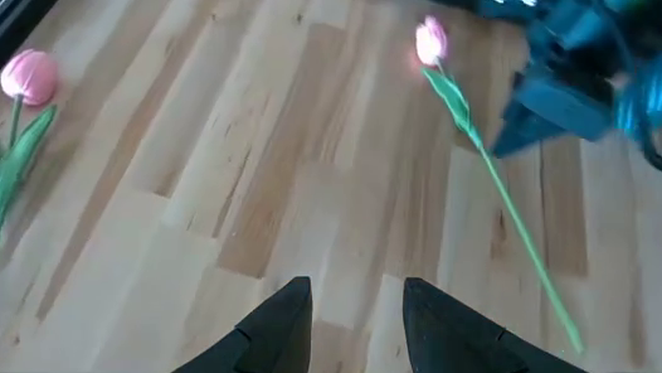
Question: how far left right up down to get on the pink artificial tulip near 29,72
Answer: Slide 25.0 centimetres to the left and 6.2 centimetres up.

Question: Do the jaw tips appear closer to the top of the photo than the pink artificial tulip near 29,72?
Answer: No.

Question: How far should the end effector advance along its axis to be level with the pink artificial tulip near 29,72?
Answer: About 25.1 centimetres.

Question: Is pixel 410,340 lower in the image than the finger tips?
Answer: Yes.

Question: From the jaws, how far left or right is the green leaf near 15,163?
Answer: It comes to 24.3 centimetres to the left.

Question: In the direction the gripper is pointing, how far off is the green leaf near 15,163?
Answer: About 20.3 centimetres along the axis.

